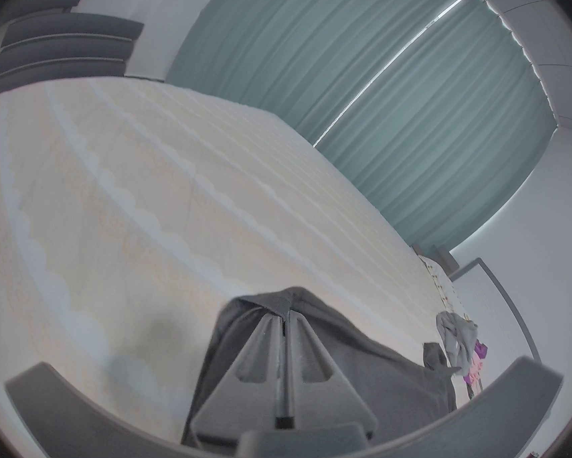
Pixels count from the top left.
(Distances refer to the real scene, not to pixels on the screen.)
The distance from the spot at (152, 188) to the spot at (377, 291) is 335 mm.
The distance from the spot at (316, 93) to the spot at (127, 194) is 1421 mm.
The distance from the spot at (427, 167) to the spot at (374, 197) is 519 mm.
Judging by eye, the spot at (374, 197) is 1353 mm from the camera.
The spot at (260, 199) appears at a camera distance of 214 mm.
Comparing the spot at (427, 167) and the spot at (377, 291), the smaller distance from the camera belongs to the spot at (377, 291).
Relative to the camera, the spot at (316, 93) sits at a depth of 1070 mm.
